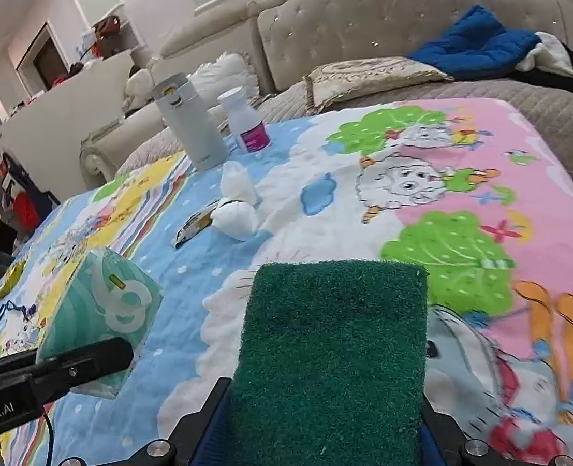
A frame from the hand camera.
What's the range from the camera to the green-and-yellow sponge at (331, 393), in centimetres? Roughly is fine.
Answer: 9
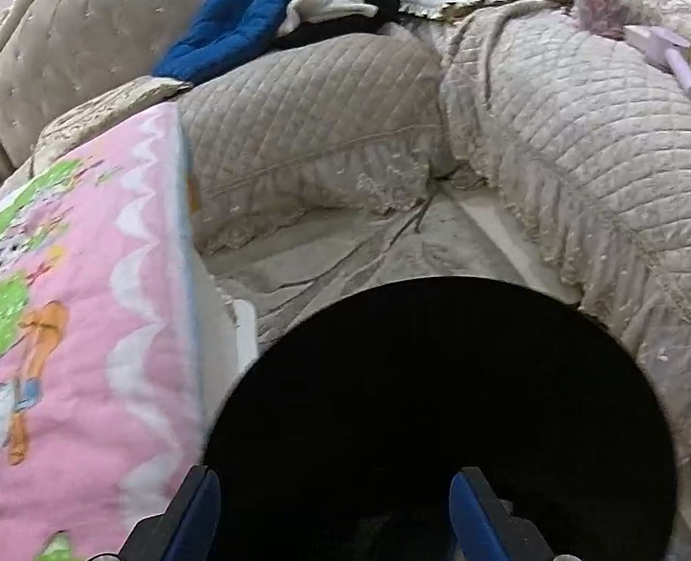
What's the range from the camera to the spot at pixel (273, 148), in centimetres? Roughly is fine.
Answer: 104
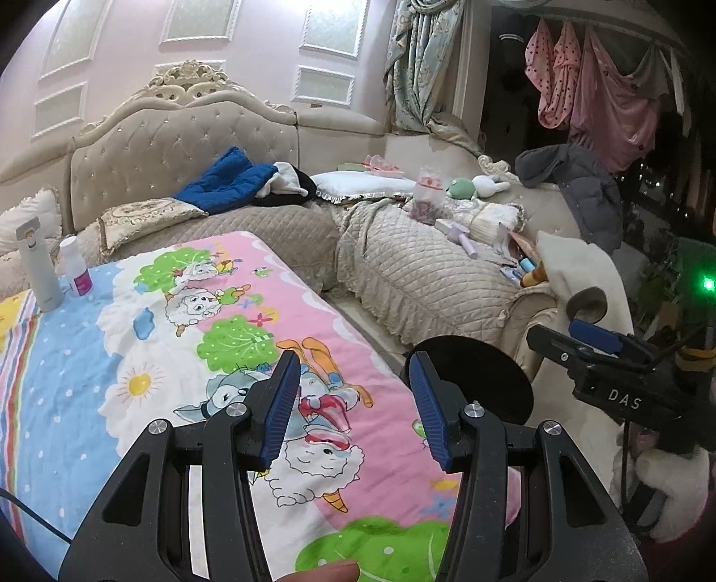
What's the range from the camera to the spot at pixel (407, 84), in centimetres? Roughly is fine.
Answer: 160
